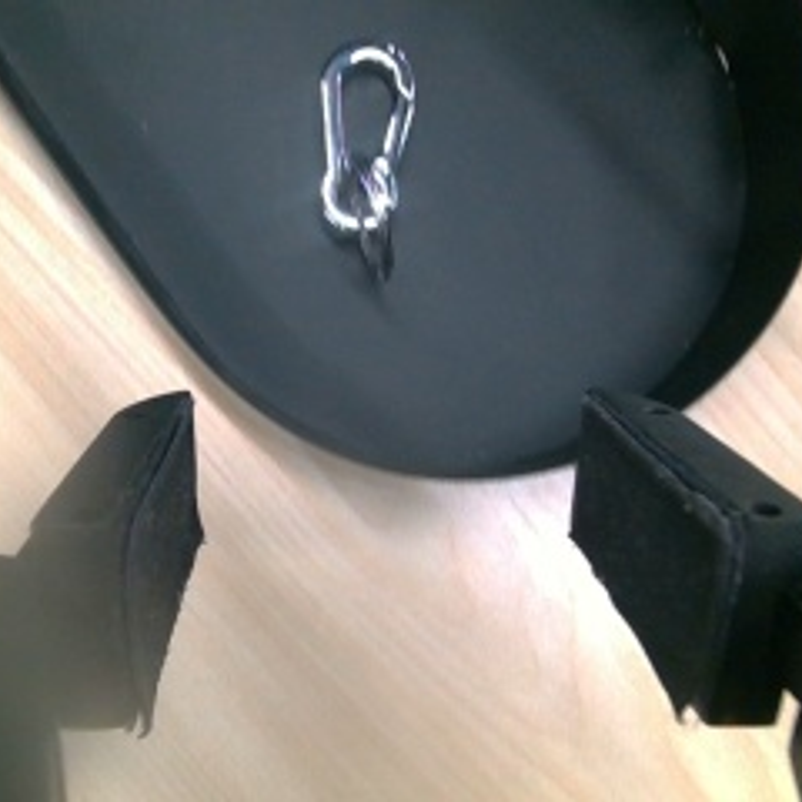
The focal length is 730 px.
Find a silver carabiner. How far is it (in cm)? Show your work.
Pixel: (362, 178)
Edges: (367, 45), (367, 262)
Span in the image = 262 - 45 = 217 px
Actual span ~ 5.5 cm
Distance = focal length * actual span / span in the image = 730 * 5.5 / 217 = 18.5 cm
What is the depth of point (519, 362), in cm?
18.1
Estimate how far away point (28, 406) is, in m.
0.180
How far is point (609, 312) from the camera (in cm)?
18.1
